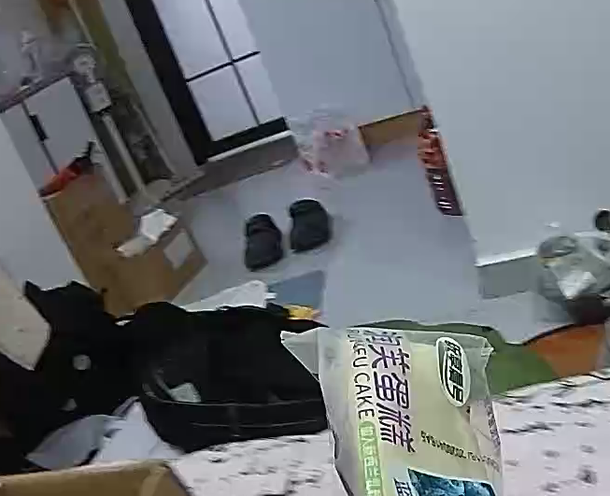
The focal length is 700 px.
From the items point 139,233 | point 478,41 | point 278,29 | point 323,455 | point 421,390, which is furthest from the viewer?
point 278,29

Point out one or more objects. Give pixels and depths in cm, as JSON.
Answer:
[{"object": "pale blueberry cake pack", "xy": [418, 461], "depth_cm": 12.9}]

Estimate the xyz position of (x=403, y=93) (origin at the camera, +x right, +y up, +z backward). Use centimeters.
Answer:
(34.0, 56.4, -248.5)

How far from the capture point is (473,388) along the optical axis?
0.473 ft

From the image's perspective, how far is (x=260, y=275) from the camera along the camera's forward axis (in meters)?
1.940

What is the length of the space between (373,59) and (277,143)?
0.827m

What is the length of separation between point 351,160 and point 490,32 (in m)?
1.259

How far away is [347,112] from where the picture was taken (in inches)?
100.48

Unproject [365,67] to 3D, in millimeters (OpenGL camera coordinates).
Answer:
(202, 656, -2475)

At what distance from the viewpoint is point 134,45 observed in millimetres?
3182

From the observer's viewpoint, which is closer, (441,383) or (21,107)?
(441,383)

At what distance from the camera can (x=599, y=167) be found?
122.6 centimetres

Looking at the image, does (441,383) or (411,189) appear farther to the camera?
(411,189)

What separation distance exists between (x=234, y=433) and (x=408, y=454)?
95.8 centimetres

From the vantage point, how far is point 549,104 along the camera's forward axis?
119.9cm

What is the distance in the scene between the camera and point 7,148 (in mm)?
1786

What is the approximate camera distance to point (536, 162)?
4.147 ft

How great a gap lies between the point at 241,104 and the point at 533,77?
2.210 meters
